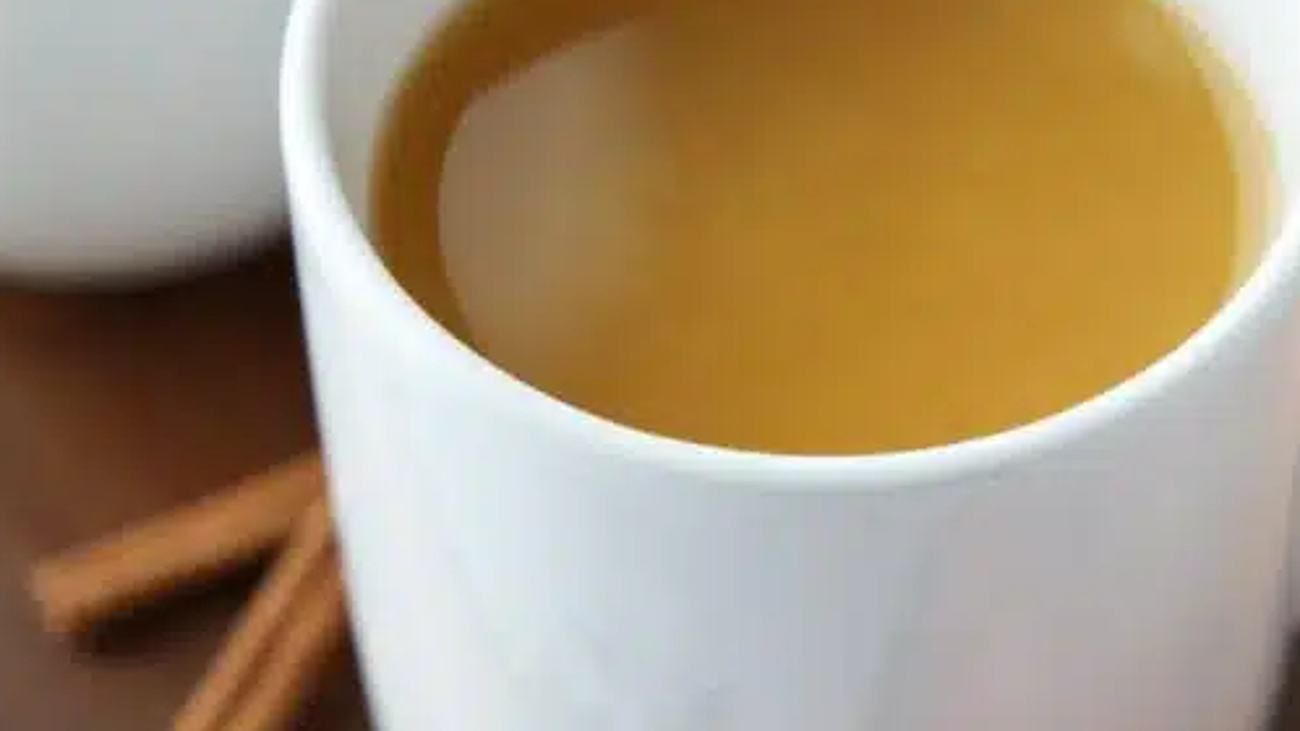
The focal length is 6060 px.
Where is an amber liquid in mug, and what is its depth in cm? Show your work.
Pixel: (815, 168)
Opposite edges: (374, 168), (1267, 168)
Size in the image = 1267 - 374 = 893 px
Physical size ~ 7.6 cm
Distance = focal length * physical size / size in the image = 6060 * 7.6 / 893 = 51.6 cm
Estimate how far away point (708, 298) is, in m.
0.50
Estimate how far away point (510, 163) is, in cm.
51.5
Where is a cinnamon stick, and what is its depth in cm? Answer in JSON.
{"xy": [228, 727], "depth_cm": 54.6}
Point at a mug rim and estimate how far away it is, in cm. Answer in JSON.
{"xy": [750, 460], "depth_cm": 46.1}
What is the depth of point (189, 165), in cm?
56.5
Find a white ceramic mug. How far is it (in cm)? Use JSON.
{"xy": [969, 593], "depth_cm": 47.3}
